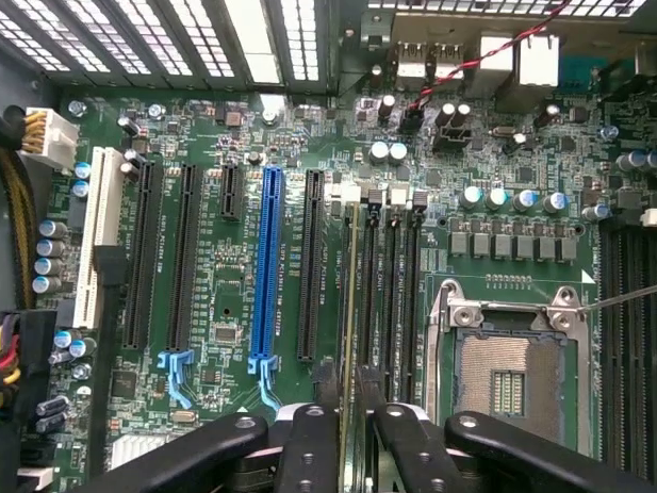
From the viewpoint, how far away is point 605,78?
21.0cm

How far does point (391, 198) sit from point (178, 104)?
0.395 feet

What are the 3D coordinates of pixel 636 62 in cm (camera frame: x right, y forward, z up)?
(14.0, 19.1, 8.4)

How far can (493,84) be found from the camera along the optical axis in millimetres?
199

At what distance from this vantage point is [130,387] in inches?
7.78

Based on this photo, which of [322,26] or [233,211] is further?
[233,211]

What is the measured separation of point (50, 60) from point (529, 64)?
0.720 feet

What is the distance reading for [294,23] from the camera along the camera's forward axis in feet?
0.529

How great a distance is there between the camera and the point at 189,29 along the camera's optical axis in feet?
0.550

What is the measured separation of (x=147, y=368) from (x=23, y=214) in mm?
93

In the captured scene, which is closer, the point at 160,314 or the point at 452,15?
the point at 452,15

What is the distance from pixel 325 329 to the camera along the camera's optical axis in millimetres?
200

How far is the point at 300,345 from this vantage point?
0.195 metres

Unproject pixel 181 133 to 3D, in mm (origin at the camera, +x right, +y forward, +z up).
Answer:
(-75, 213, 58)

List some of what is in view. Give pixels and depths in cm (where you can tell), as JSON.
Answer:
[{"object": "green main board", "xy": [252, 311], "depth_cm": 20.1}, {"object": "ram", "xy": [349, 341]}, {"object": "empty processor socket", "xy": [508, 380], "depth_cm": 19.5}]

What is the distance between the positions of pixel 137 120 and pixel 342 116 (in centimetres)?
10.5

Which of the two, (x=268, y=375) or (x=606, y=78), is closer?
(x=268, y=375)

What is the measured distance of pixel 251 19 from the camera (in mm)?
161
